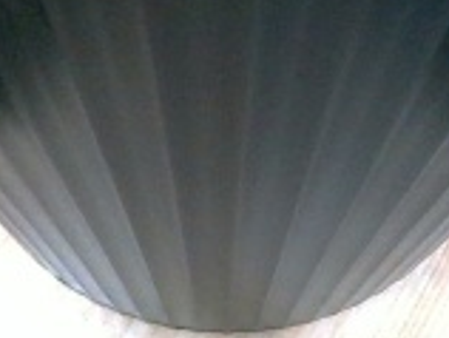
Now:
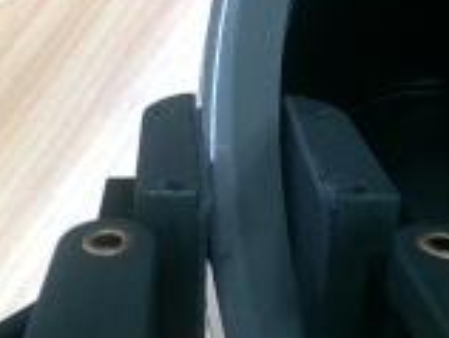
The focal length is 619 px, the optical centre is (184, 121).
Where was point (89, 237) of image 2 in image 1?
on the gripper
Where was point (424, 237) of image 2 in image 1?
on the gripper
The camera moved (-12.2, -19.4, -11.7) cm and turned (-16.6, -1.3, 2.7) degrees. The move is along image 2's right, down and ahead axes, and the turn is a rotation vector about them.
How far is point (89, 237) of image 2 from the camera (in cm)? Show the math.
Match in image 1: it moves with the camera, so can't triangulate
Depth ≈ 7.4 cm
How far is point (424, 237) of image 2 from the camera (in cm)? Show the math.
Match in image 1: it moves with the camera, so can't triangulate
Depth ≈ 7.2 cm
